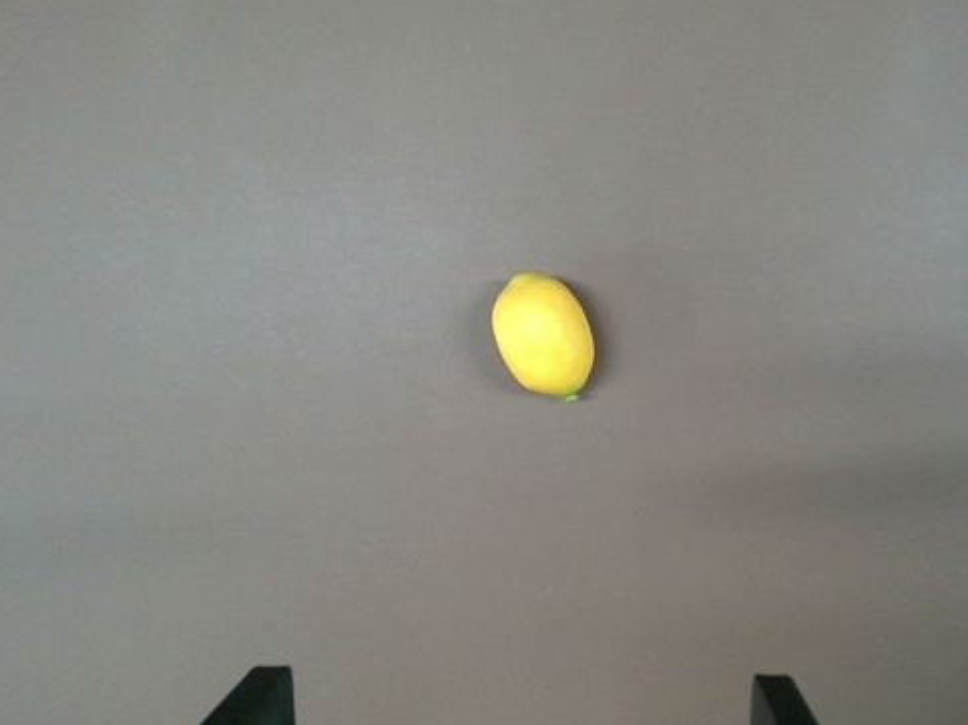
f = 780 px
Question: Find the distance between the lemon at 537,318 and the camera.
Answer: 0.514 m

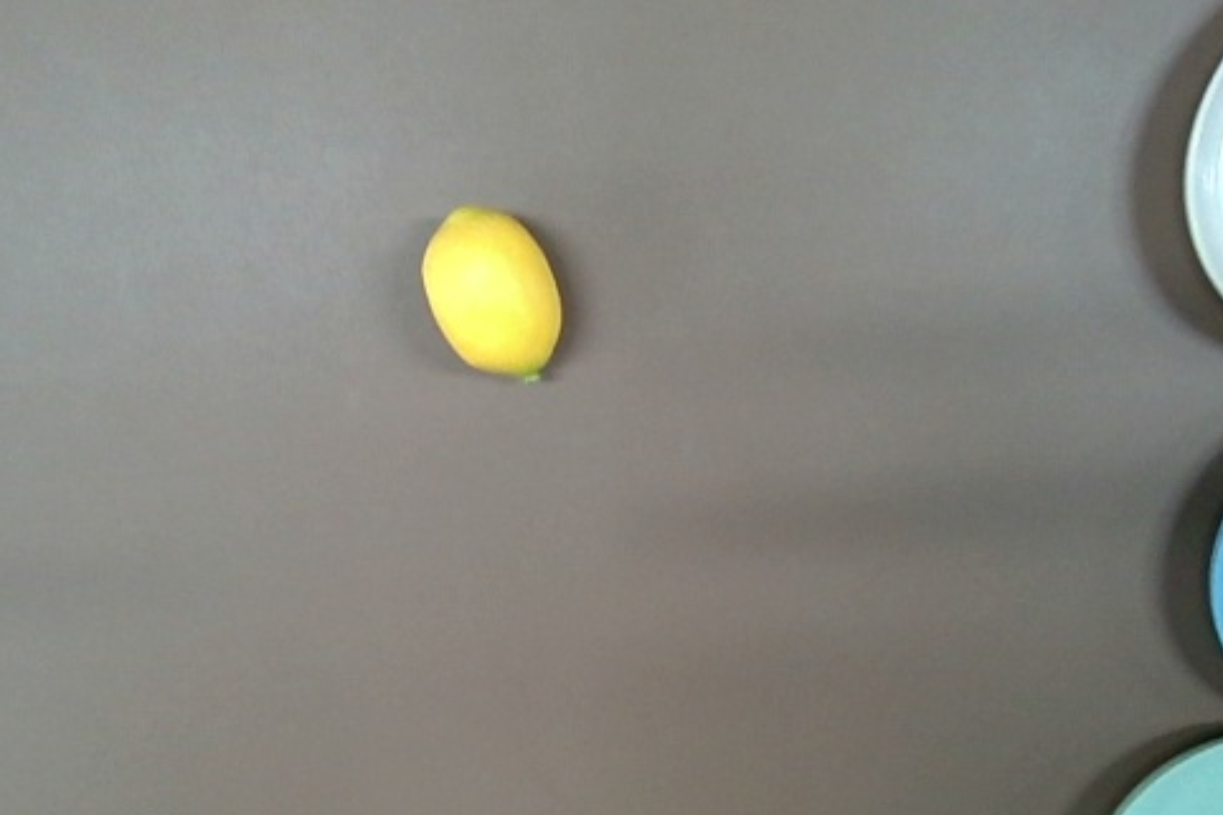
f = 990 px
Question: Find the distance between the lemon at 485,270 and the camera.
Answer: 0.475 m

